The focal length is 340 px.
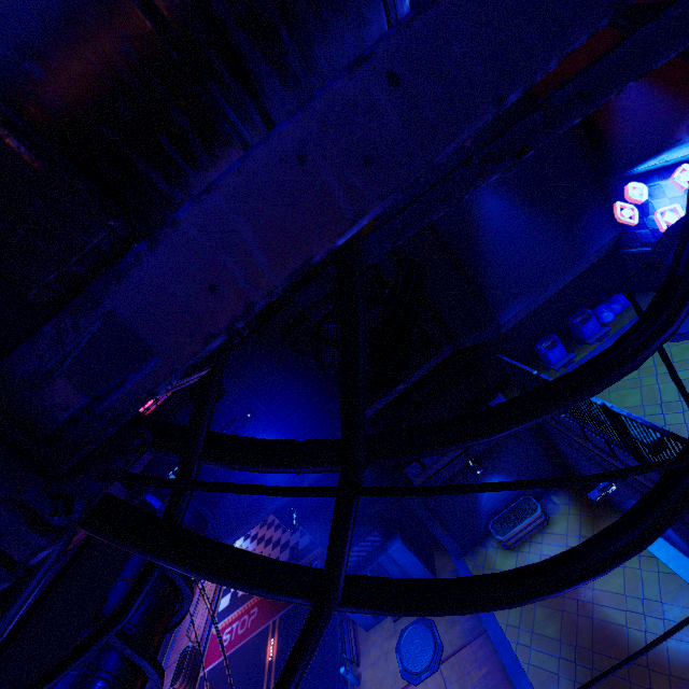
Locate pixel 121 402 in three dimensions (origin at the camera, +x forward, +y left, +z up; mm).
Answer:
(591, 383, -99)

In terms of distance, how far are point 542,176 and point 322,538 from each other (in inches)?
659

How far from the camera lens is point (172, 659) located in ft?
75.2

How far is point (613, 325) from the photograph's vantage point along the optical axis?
47.1ft

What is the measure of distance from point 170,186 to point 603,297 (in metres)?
18.7

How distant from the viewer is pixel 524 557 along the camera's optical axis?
13.6 m

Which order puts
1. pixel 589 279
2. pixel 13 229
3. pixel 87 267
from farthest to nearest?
pixel 589 279, pixel 87 267, pixel 13 229

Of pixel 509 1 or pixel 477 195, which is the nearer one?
pixel 509 1

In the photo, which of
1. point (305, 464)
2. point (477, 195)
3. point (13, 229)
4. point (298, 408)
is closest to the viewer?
point (13, 229)

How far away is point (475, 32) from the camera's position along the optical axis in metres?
0.53

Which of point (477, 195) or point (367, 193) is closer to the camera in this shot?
point (367, 193)

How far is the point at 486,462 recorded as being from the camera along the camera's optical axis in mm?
14461

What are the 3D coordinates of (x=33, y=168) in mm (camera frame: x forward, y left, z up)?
(729, 657, 372)

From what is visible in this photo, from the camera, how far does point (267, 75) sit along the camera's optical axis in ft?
2.77

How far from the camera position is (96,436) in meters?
0.60

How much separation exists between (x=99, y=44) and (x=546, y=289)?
14453 millimetres

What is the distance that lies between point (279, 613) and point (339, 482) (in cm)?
2409

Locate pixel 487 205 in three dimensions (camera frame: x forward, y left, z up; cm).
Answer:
(1181, -489, 478)

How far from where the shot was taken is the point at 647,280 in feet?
46.6

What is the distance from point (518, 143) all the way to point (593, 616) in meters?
15.2

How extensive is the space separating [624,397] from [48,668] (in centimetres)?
1442

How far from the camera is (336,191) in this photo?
554 millimetres

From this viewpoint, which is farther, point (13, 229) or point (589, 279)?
point (589, 279)
